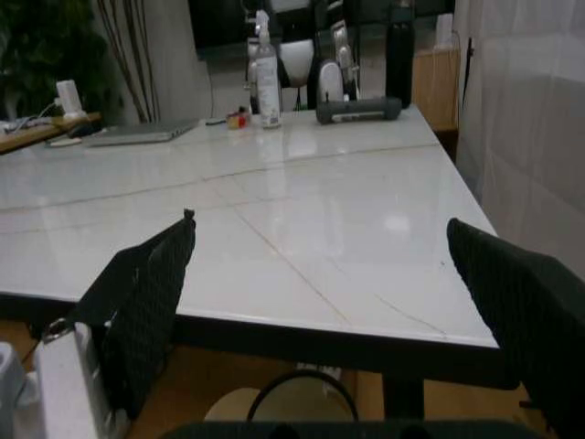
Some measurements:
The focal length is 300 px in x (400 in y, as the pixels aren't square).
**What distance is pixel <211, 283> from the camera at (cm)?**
29.7

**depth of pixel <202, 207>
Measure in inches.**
17.6

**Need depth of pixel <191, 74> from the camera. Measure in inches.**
106.4

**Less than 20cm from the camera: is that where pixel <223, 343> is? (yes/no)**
no

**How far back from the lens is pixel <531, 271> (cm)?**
8.2

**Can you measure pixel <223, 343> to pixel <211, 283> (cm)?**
4.8

